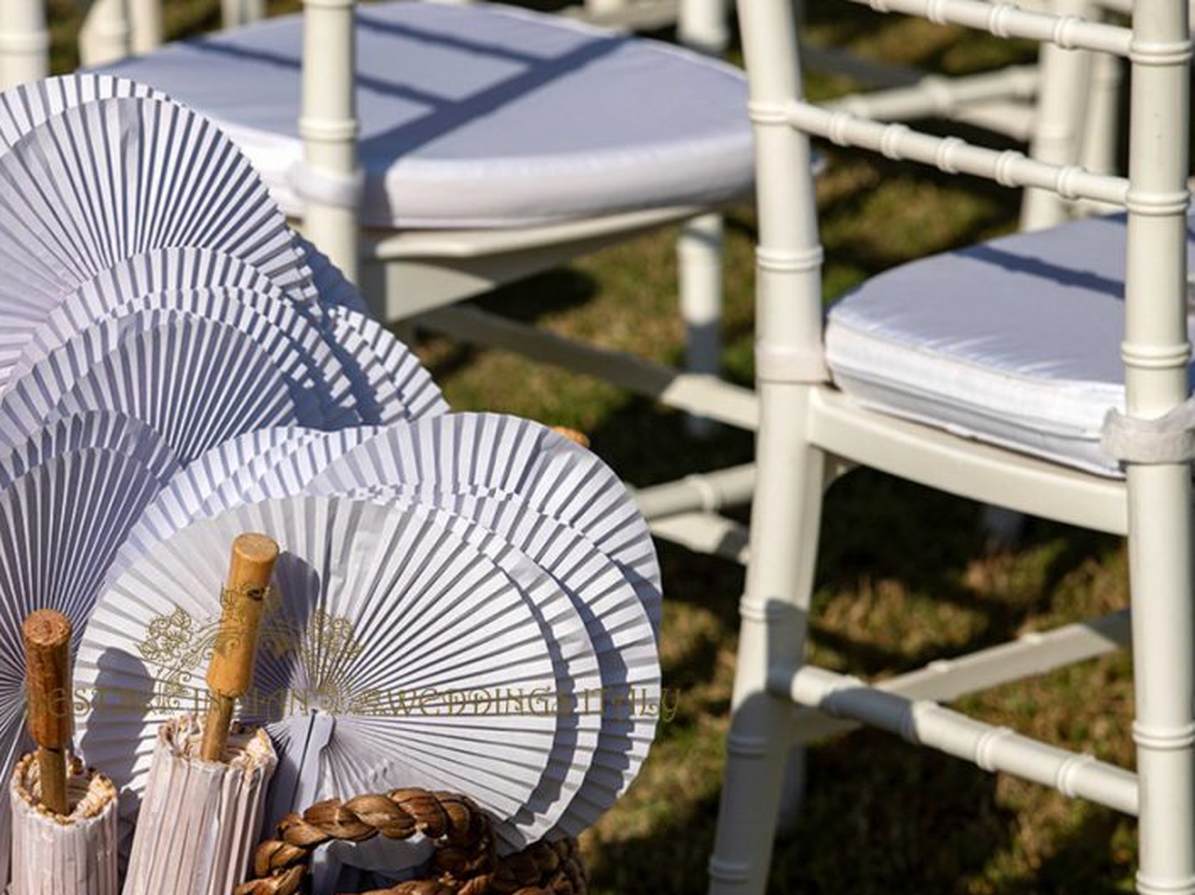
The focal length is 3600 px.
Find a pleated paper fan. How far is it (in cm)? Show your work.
Pixel: (337, 652)
Opposite edges: (88, 628), (556, 675)
Apparent span = √((556 − 88)² + (675 − 628)²) = 470 px
True span ≈ 22.7 cm
Depth = focal length × true span / apparent span = 3600 × 22.7 / 470 = 173.9 cm
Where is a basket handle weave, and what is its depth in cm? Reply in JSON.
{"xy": [363, 823], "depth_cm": 168.3}
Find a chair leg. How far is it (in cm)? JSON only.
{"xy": [754, 735], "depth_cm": 232.4}
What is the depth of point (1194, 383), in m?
2.067
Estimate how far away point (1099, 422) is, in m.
2.071
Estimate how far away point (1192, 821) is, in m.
2.098
